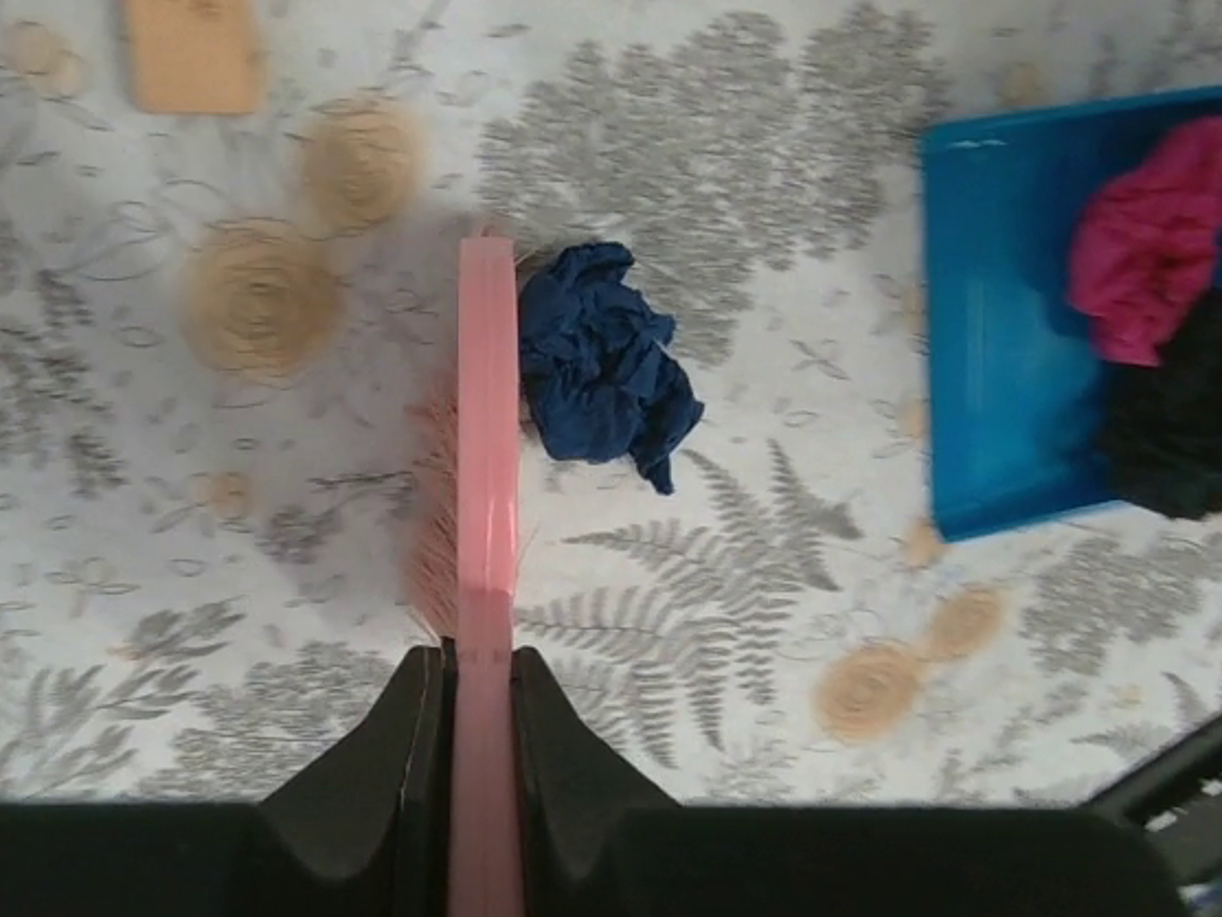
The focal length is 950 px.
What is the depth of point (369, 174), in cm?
23.0
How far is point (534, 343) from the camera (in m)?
0.238
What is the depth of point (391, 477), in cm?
26.1
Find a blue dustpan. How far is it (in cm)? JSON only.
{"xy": [1016, 165], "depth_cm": 26.3}
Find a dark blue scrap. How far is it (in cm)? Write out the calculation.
Location: (611, 400)
Opposite edges: (563, 253), (638, 473)
Apparent size = √((638 − 563)² + (473 − 253)²) = 232 px
True size ≈ 6.3 cm
Depth = focal length × true size ÷ apparent size = 950 × 6.3 ÷ 232 = 25.8 cm
